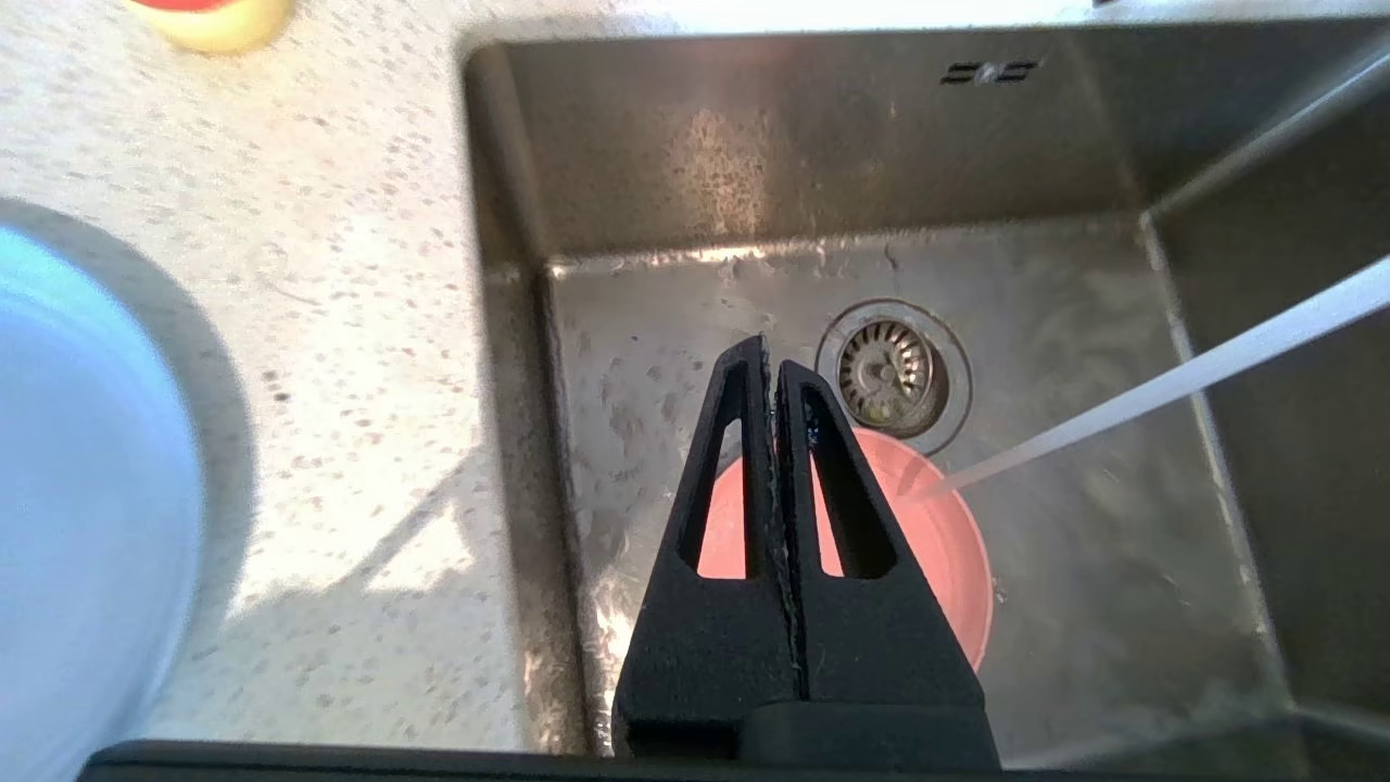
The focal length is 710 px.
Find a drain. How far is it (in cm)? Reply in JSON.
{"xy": [891, 356], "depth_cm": 50.7}
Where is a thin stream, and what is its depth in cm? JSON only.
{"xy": [1359, 297], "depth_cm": 19.1}
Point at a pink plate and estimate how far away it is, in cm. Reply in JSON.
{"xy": [938, 522], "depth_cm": 47.0}
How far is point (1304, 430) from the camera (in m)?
0.467
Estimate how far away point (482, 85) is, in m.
0.292
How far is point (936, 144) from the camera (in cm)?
42.3
